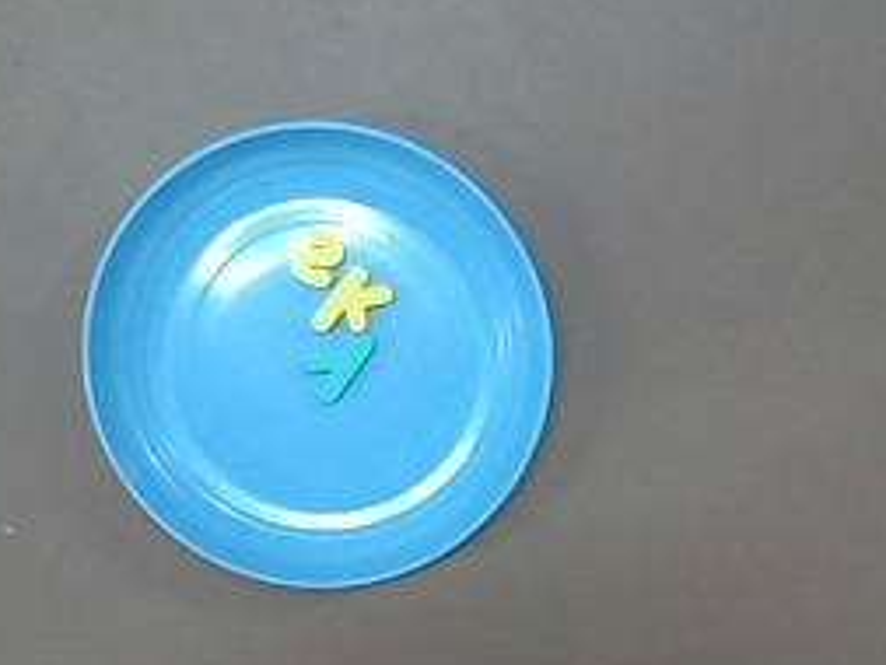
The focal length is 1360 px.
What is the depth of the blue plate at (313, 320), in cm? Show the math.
Physical span ≈ 19.7 cm
Opposite edges: (85, 355), (551, 355)
Span in pixels = 551 − 85 = 466 px
Distance from the camera = focal length × physical span / span in pixels = 1360 × 19.7 / 466 = 57.5 cm
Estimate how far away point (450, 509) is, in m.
0.60
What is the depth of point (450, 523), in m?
0.60
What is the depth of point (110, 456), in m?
0.57
